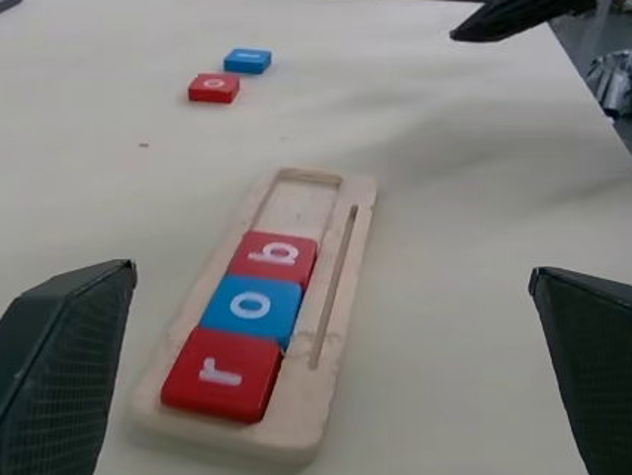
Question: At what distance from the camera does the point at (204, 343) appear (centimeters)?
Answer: I'd estimate 20.4 centimeters.

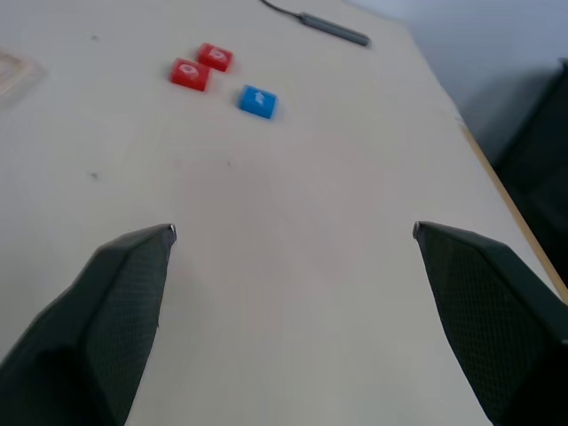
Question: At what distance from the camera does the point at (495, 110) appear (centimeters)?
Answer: I'd estimate 85.6 centimeters.

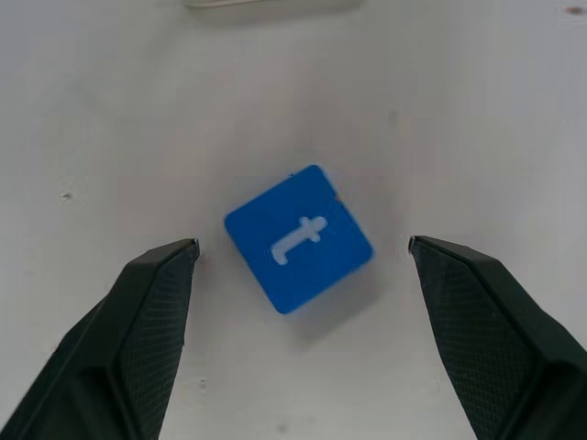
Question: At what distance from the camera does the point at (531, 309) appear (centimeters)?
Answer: I'd estimate 6.2 centimeters.

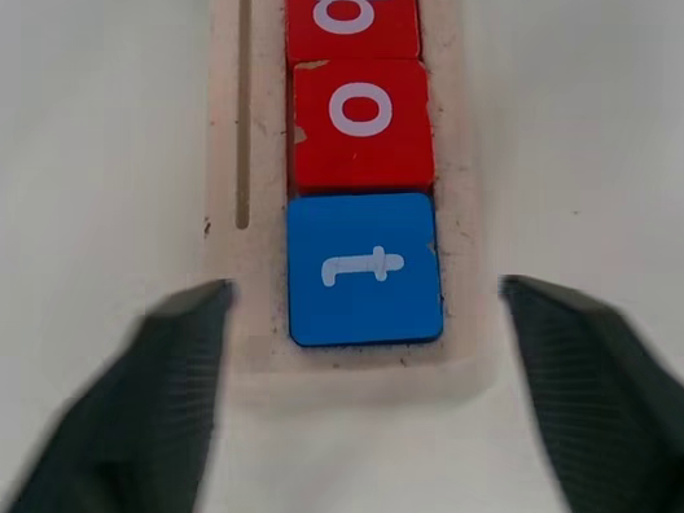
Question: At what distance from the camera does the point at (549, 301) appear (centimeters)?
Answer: I'd estimate 8.3 centimeters.

